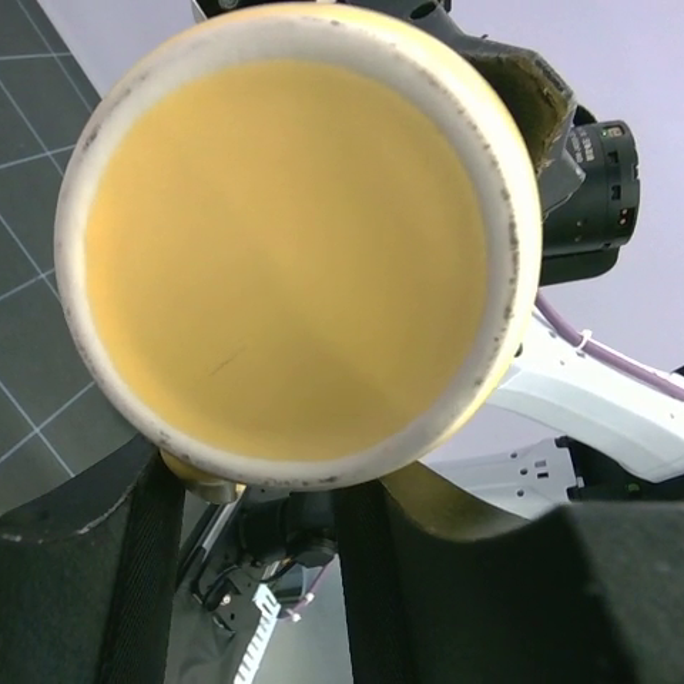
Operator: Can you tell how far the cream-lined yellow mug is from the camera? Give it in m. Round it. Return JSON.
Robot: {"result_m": 0.07}
